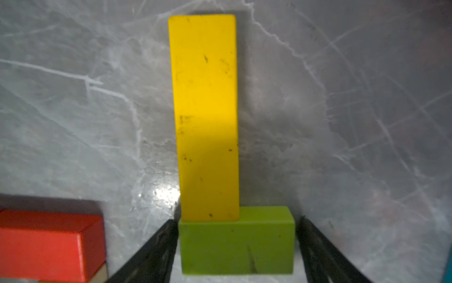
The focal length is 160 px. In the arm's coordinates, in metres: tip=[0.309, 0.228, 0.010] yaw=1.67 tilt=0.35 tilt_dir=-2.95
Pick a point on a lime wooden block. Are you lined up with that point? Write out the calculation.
Lime wooden block: at (237, 245)
Going straight down, the gripper lands at: (231, 229)
Error right in the image ≈ 0.003 m
Error up in the image ≈ 0.001 m
Image right, in the arm's axes = (cos(yaw), sin(yaw)) = (cos(1.67), sin(1.67)) = (-0.099, 0.995)
Image up, in the arm's axes = (-sin(yaw), cos(yaw)) = (-0.995, -0.099)
Move = error right × image right + error up × image up = 0.003 × (-0.099, 0.995) + 0.001 × (-0.995, -0.099) = (-0.001, 0.003) m
Target = tip + move = (0.309, 0.228) + (-0.001, 0.003) = (0.308, 0.231) m
Distance to move = √((-0.001)² + 0.003²) = 0.003 m
Lined up (within 0.02 m)? 0.003 < 0.02, so yes
